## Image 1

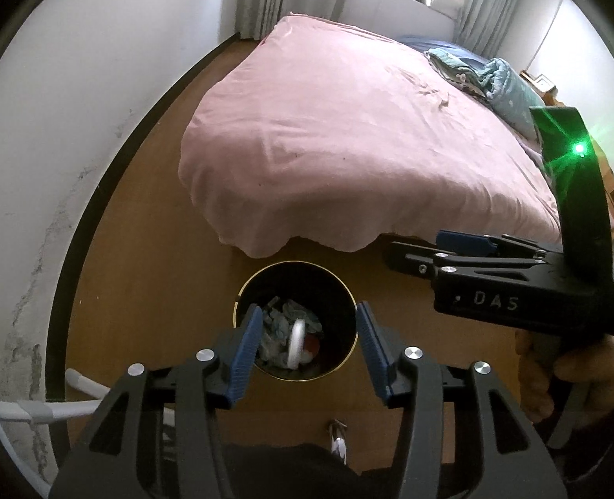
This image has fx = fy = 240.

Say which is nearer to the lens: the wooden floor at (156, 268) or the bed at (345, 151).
the bed
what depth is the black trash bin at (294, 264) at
49.0 cm
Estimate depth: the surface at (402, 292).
77.1 cm
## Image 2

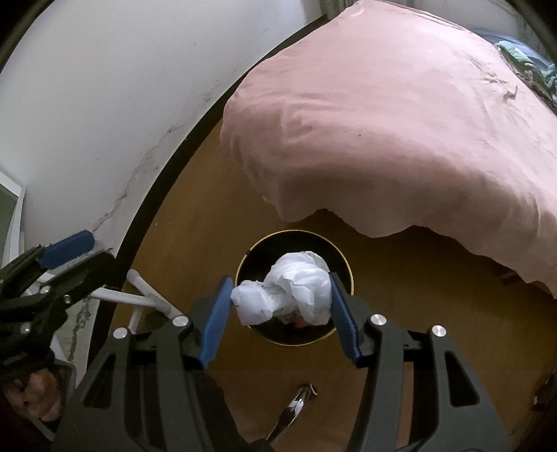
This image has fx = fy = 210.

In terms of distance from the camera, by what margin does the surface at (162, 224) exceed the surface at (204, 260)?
11.3 cm
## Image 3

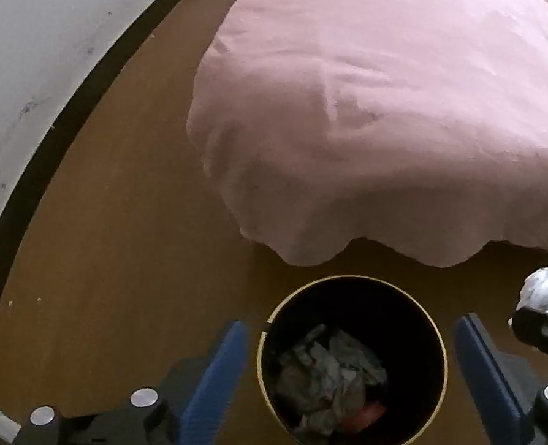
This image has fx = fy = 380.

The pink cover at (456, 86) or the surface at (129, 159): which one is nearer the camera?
the pink cover at (456, 86)
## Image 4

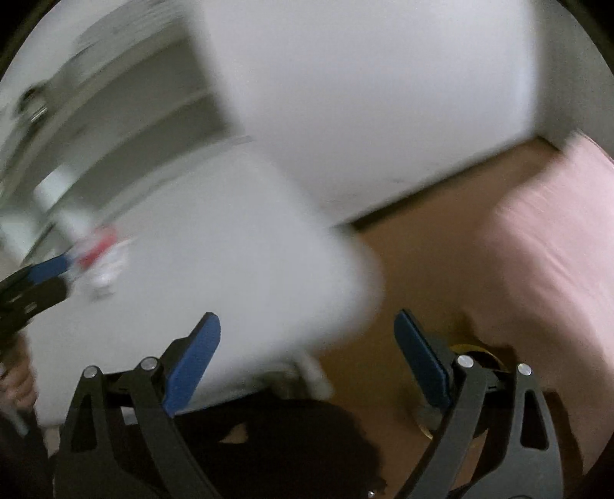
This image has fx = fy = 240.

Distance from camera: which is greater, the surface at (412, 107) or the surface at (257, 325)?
the surface at (412, 107)
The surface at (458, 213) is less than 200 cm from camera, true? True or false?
true
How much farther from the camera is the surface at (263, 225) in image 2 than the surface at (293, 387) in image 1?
16.1 cm
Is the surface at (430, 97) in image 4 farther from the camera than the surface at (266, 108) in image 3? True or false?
true
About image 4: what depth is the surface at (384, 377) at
63.9 cm
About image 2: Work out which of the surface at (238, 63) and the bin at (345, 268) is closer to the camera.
the bin at (345, 268)
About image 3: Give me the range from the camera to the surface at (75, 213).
81.2 cm
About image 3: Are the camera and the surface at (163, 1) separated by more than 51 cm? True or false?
true
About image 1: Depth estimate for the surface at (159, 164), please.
84.1 cm
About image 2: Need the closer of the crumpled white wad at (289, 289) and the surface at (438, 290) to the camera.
the crumpled white wad at (289, 289)
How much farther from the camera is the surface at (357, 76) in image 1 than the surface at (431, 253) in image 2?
10.0 cm
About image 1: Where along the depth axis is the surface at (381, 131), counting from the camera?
50.3 cm
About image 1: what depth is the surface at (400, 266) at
14.9 cm
